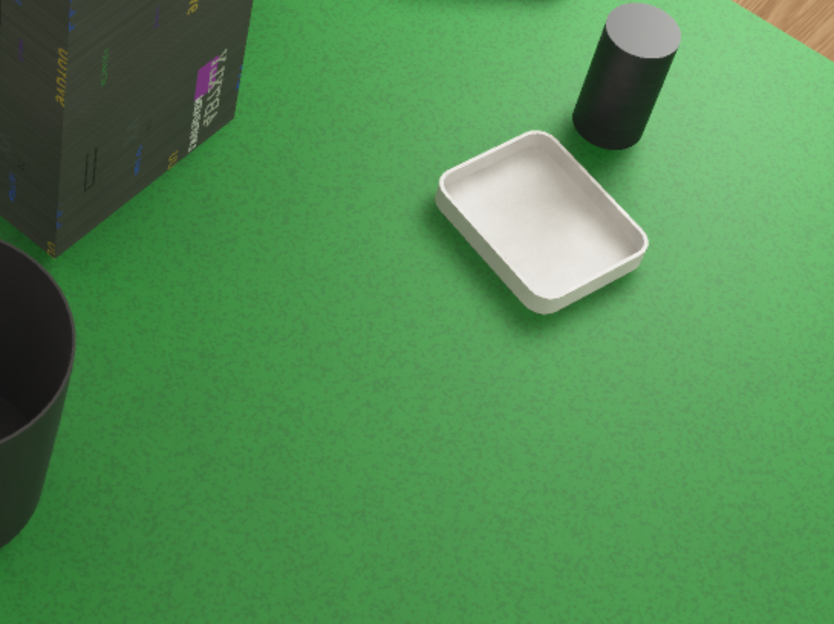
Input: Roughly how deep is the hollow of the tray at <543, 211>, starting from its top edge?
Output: 0.4 inches
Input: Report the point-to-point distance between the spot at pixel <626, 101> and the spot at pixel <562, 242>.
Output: 2.7 inches
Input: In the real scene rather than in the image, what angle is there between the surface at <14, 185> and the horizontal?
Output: 90°
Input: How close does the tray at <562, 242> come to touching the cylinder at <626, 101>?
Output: 0.8 inches
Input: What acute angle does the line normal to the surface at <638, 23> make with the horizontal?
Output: 90°
